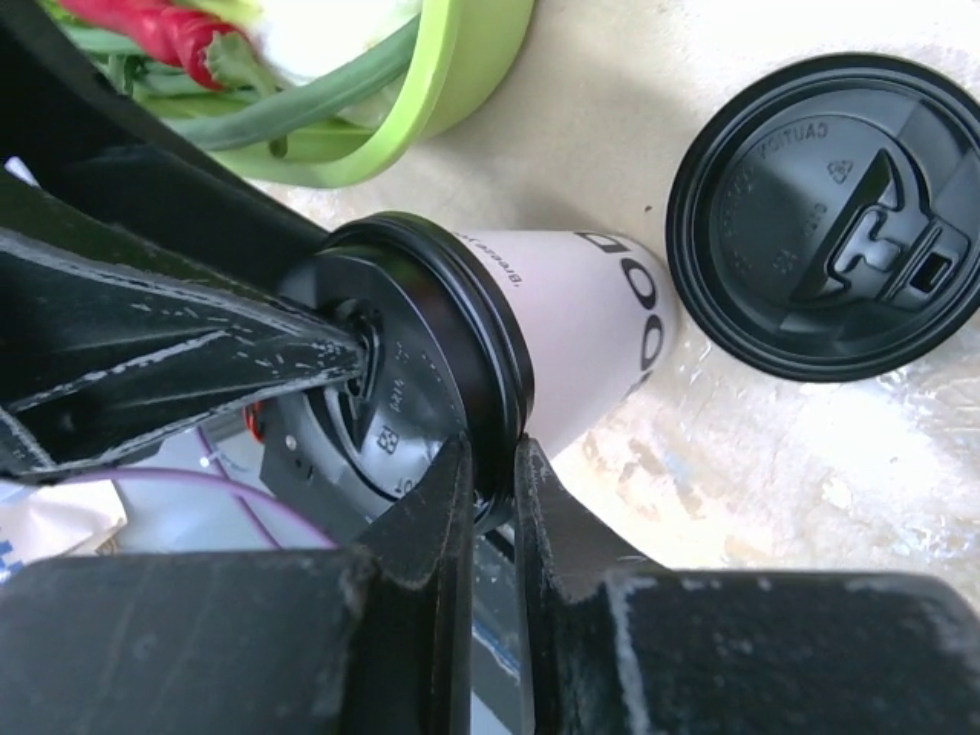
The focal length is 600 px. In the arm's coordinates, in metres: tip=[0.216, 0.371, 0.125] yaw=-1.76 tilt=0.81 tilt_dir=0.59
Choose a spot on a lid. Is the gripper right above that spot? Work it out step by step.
Lid: pixel (824, 205)
Spot straight below the gripper: (644, 362)
Gap right in the picture: about 0.048 m
Gap up in the picture: about 0.056 m
Picture right, in the arm's axes = (cos(yaw), sin(yaw)) = (cos(-1.76), sin(-1.76)) = (-0.188, -0.982)
Picture up, in the arm's axes = (-sin(yaw), cos(yaw)) = (0.982, -0.188)
Move = gap right * picture right + gap up * picture up = 0.048 * (-0.188, -0.982) + 0.056 * (0.982, -0.188) = (0.046, -0.058) m
New position = tip + move = (0.216, 0.371) + (0.046, -0.058) = (0.262, 0.313) m
Distance to move = sqrt(0.046^2 + (-0.058)^2) = 0.074 m
Lined up (within 0.02 m)? 0.074 >= 0.02, so no
